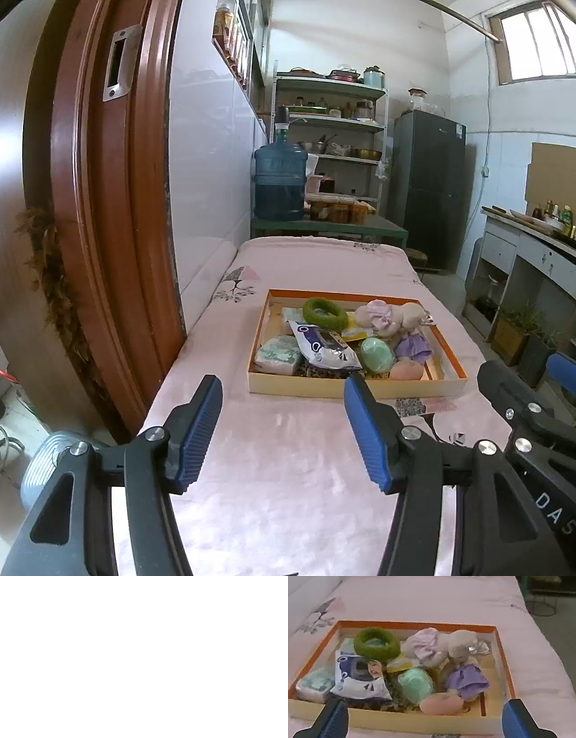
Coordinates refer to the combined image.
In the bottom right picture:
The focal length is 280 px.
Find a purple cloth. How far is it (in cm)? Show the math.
Location: (468, 678)
Edge pixels: (456, 669), (475, 697)
Size in the image = sqrt((475 - 456)^2 + (697 - 669)^2) = 34 px
Real size: about 4.7 cm
Depth = focal length * real size / size in the image = 280 * 4.7 / 34 = 38.7 cm
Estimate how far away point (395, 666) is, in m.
0.391
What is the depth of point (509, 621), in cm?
60.4
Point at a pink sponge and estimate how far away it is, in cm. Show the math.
Location: (441, 704)
Edge pixels: (419, 708), (463, 700)
Size in the image = sqrt((463 - 419)^2 + (708 - 700)^2) = 45 px
Real size: about 5.3 cm
Depth = focal length * real size / size in the image = 280 * 5.3 / 45 = 33.0 cm
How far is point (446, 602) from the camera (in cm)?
69.2
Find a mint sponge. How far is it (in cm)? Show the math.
Location: (416, 683)
Edge pixels: (402, 694), (428, 675)
Size in the image = sqrt((428 - 402)^2 + (694 - 675)^2) = 32 px
Real size: about 4.2 cm
Depth = focal length * real size / size in the image = 280 * 4.2 / 32 = 36.8 cm
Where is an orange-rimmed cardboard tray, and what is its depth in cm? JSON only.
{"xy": [396, 724], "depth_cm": 31.7}
